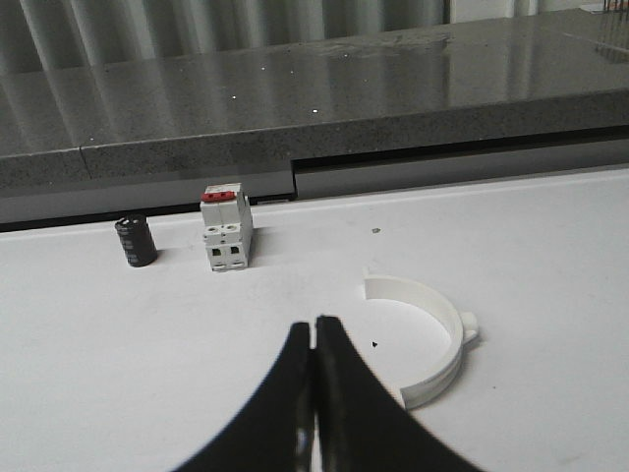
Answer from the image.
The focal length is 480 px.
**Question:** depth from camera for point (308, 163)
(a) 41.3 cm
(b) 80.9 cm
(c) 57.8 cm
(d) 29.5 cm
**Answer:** c

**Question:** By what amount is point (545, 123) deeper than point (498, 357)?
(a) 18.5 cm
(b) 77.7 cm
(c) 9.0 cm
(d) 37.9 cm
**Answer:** a

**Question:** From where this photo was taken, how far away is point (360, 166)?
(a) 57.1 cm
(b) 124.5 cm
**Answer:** a

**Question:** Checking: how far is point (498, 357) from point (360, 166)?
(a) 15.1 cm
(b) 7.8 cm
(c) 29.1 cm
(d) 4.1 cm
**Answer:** c

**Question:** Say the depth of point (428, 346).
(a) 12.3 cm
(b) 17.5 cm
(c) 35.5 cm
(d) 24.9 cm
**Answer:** c

